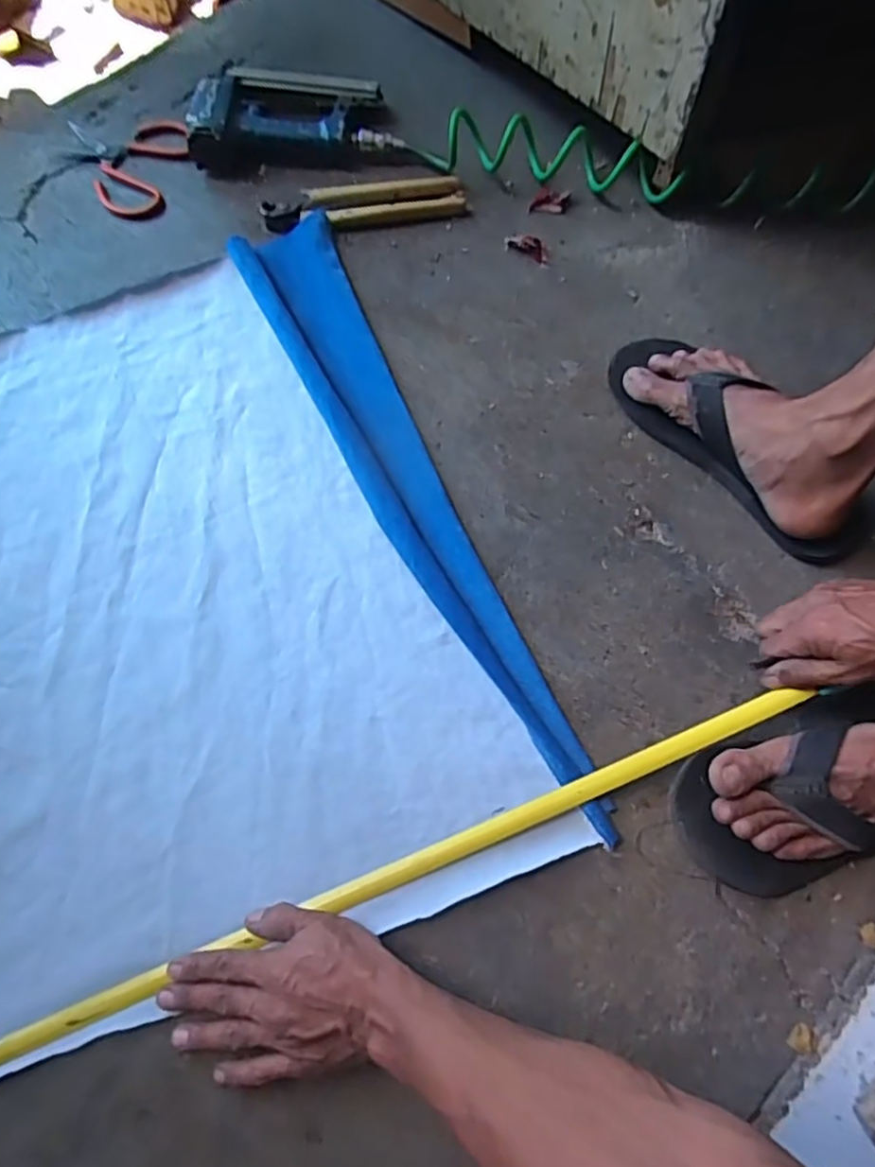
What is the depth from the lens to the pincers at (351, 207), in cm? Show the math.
Edge pixels: (262, 218), (465, 193)
Physical size parallel to the image plane ~ 22.7 cm
Apparent size = sqrt((465 - 262)**2 + (218 - 193)**2) = 205 px
Focal length ~ 640 px
Depth = focal length * physical size / apparent size = 640 * 22.7 / 205 = 70.9 cm
